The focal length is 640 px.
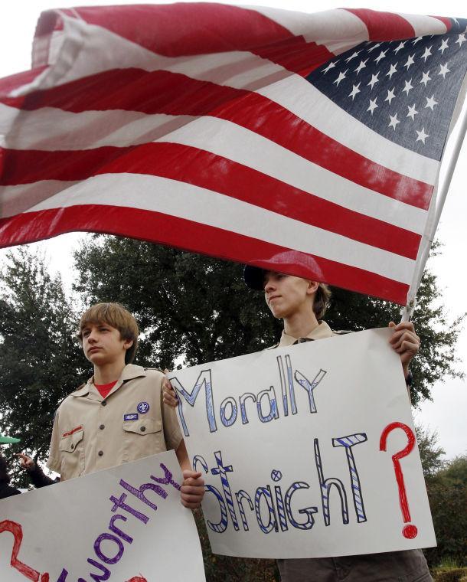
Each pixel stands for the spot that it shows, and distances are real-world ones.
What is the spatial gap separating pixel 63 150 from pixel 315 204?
1.04 m

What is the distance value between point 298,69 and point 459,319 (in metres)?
20.0

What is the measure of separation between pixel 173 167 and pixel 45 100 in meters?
0.78

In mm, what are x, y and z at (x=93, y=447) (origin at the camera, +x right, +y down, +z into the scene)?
(-658, 734, 3000)

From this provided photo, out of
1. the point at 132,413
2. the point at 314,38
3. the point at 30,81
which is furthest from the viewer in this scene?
the point at 132,413

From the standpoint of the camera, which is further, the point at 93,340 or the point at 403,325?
the point at 93,340

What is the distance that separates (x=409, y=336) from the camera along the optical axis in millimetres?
2361

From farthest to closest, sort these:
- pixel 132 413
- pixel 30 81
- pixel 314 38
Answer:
pixel 132 413
pixel 314 38
pixel 30 81

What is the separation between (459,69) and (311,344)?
1361 millimetres

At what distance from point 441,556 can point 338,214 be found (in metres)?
11.7

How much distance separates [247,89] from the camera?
8.22ft

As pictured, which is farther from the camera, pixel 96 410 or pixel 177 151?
pixel 96 410

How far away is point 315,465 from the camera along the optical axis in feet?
7.88

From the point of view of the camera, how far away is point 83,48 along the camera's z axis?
1.63m

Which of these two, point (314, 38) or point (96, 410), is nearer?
point (314, 38)

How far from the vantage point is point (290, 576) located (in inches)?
97.3

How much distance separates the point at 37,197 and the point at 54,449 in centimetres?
154

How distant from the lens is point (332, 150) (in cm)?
267

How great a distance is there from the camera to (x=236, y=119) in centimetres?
257

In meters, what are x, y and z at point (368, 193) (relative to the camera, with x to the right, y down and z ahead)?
(0.56, -0.40, 2.65)

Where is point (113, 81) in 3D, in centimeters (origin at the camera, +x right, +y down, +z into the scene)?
(-36, -63, 193)

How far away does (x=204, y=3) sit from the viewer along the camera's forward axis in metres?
1.95

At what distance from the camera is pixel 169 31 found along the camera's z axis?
72.6 inches
